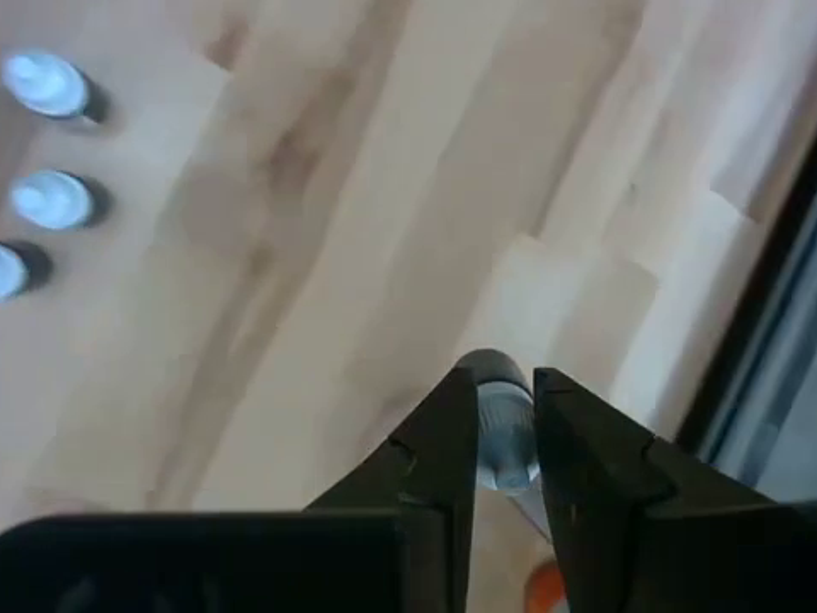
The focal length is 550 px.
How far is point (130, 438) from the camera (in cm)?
21.4
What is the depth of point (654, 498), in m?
0.061
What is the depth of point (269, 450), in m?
0.232
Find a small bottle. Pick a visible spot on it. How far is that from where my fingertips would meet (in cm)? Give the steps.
Where the fingertips would meet: pixel (514, 399), depth ~ 10.9 cm
Small bottle: pixel (50, 85), depth ~ 15.7 cm
Forward = object depth - fingertip depth = 15.7 - 10.9 = 4.8 cm
Right of the fingertips ~ -12.8 cm
Down from the fingertips ~ -8.1 cm
Distance = sqrt(forward**2 + right**2 + down**2) = sqrt(4.8**2 + (-12.8)**2 + (-8.1)**2) = 15.9 cm
